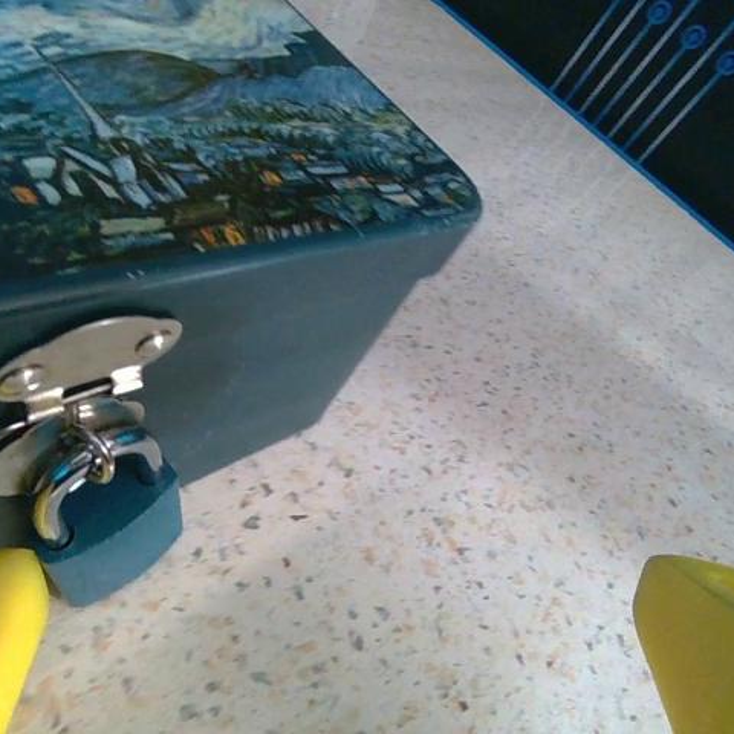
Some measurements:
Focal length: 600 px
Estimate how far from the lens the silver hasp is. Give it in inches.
2.8
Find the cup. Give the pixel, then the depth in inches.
No cup in this image
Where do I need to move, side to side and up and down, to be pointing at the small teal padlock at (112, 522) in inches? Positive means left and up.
[1.4, 0.3]
